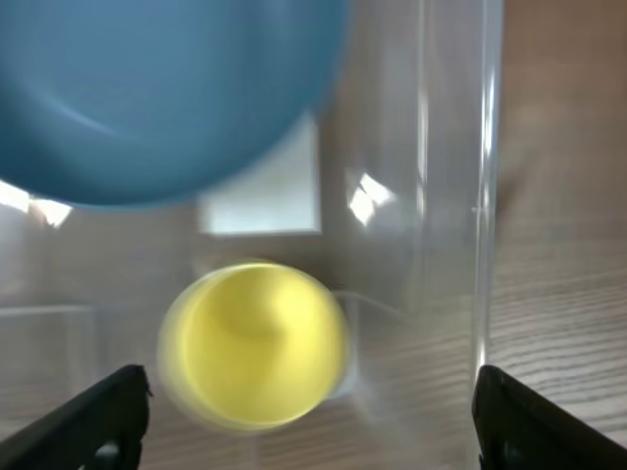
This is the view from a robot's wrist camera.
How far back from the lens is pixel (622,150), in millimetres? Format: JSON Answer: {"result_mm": 304}
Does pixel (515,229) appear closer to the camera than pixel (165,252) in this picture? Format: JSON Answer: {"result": false}
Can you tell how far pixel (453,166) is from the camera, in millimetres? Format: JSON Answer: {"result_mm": 282}
